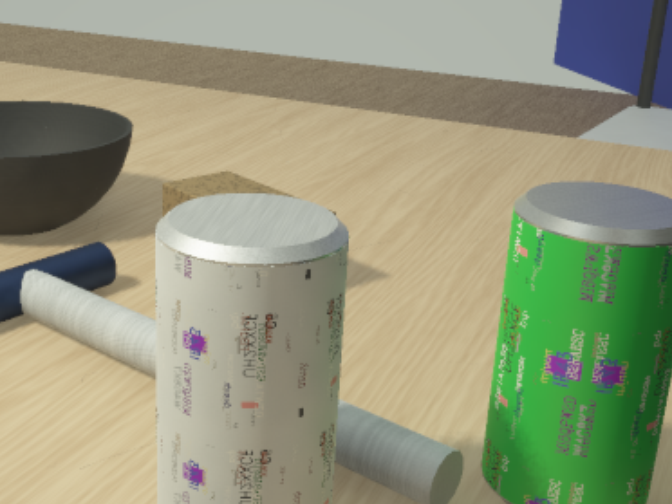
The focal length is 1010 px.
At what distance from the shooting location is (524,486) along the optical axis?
39.3cm

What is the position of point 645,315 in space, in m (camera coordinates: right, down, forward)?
(0.108, 0.022, 0.361)

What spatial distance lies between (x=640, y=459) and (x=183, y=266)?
0.191 metres

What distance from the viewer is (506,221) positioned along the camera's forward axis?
2.454 ft

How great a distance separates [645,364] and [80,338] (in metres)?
0.278

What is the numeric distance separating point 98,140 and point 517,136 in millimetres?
444

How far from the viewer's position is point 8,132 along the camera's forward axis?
29.19 inches

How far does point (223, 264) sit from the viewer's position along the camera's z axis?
313mm

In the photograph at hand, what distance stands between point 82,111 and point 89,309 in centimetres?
28.0

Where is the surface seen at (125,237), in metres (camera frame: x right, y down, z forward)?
(-0.142, -0.010, 0.670)

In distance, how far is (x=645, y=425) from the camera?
1.251 feet

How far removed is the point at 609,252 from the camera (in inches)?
13.84

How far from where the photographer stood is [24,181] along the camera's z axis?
60.8 centimetres

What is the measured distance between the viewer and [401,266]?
0.649 metres

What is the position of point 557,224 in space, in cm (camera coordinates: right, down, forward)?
(7.7, -1.0, 36.0)

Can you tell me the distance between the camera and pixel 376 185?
818mm
